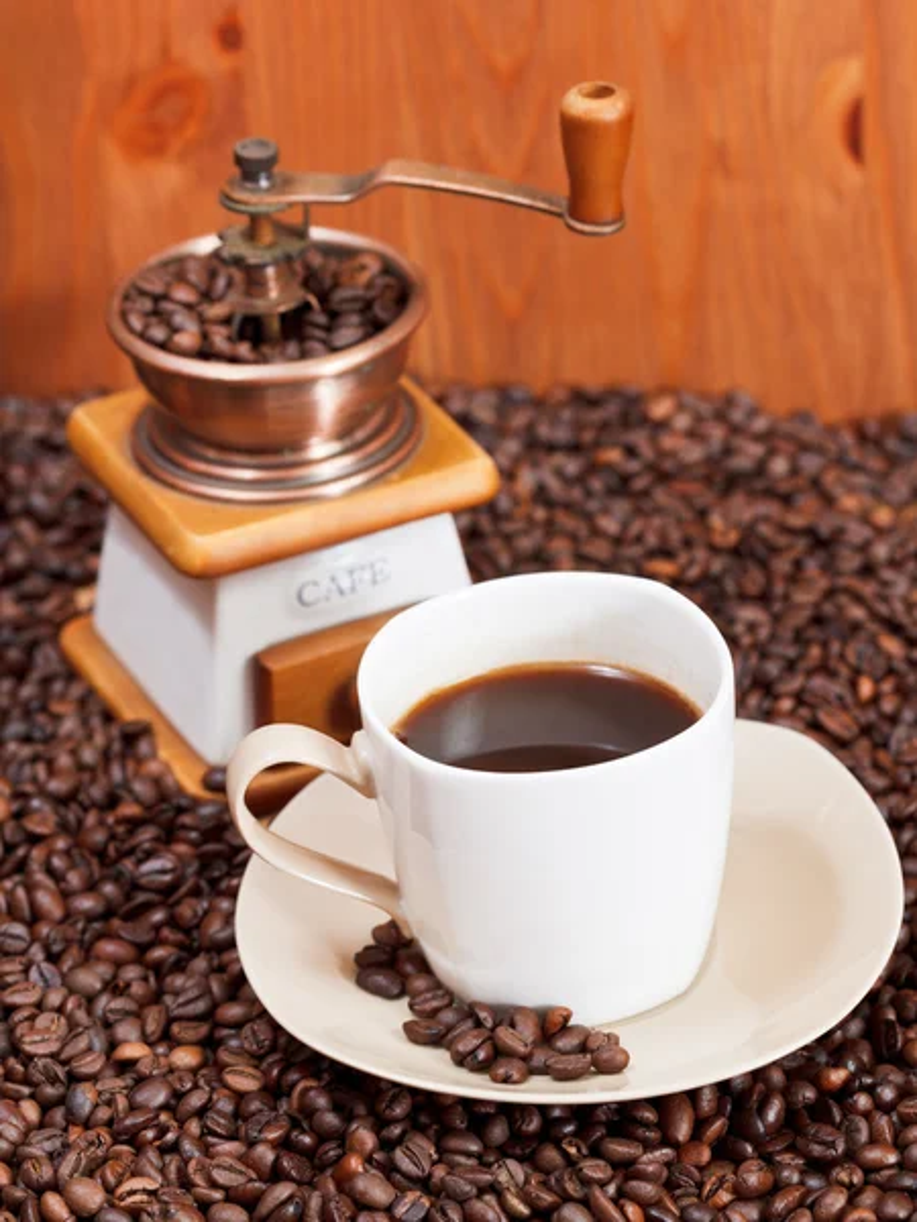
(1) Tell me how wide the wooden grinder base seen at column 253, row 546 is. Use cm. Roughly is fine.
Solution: 10 cm.
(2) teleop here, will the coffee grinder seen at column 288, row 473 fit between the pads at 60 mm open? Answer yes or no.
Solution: No.
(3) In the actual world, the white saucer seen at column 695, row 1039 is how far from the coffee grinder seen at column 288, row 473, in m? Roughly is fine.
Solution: 0.20 m.
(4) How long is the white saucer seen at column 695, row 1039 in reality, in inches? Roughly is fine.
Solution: 6 in.
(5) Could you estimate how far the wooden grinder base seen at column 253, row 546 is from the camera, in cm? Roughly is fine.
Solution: 76 cm.
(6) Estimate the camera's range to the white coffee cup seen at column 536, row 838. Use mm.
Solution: 649 mm.
